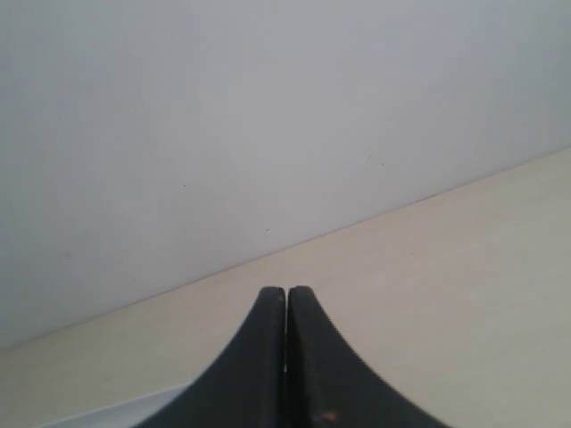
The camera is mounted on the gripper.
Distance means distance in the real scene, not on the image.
est. distance pixel (542, 100) to pixel (90, 37):
617 mm.
pixel (275, 118) distance from viewpoint:
621 mm.
pixel (222, 83) → pixel (531, 251) length:
428 mm.
measured distance pixel (526, 212) to pixel (130, 15):
554 mm.
depth reading for pixel (222, 83):
600 mm.
range to pixel (542, 100):
619 mm.
pixel (130, 15) distance from lens:
564 mm.
